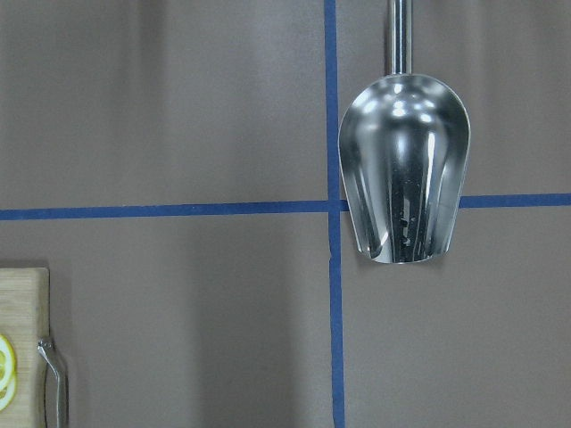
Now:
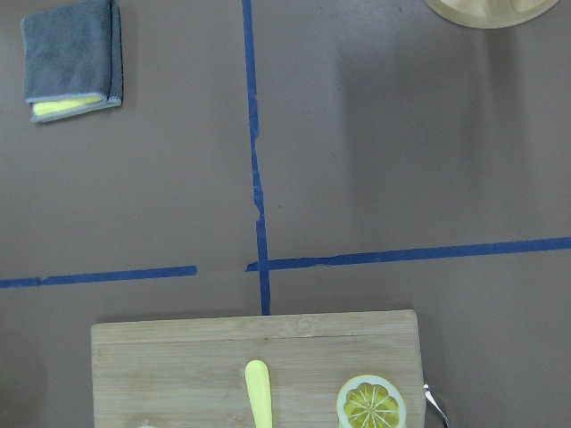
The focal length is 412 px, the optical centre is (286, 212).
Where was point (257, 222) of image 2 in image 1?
out of view
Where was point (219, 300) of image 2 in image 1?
out of view
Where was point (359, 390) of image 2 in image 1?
out of view
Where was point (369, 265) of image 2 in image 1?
[13, 221]
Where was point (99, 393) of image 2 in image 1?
out of view
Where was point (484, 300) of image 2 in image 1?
[110, 261]
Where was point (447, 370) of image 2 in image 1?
[72, 327]
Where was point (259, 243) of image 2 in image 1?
out of view
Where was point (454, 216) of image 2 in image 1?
[93, 177]
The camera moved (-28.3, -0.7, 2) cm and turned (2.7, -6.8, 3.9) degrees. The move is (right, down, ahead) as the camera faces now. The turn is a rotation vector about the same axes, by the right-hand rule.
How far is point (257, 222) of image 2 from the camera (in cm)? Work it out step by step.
Same point in image 1: out of view, so can't triangulate
Estimated depth ≈ 41.7 cm
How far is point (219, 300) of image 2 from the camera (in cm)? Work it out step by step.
Same point in image 1: out of view, so can't triangulate
Estimated depth ≈ 42.0 cm
